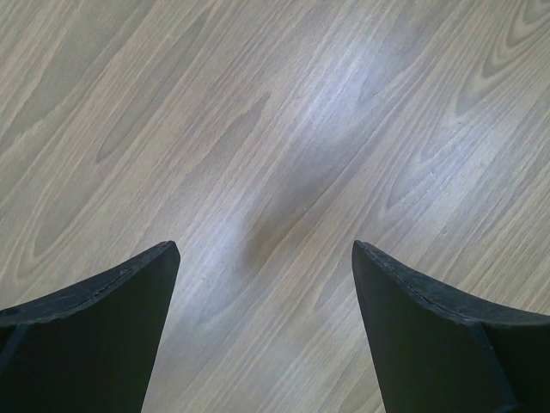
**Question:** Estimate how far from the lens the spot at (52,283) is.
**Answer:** 27.8cm

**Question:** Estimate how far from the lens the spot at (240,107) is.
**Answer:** 26.8cm

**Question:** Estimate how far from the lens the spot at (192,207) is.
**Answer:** 27.1cm

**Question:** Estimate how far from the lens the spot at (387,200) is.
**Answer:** 26.4cm

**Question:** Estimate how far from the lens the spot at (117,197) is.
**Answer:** 27.4cm

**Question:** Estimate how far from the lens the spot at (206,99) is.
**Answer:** 26.9cm

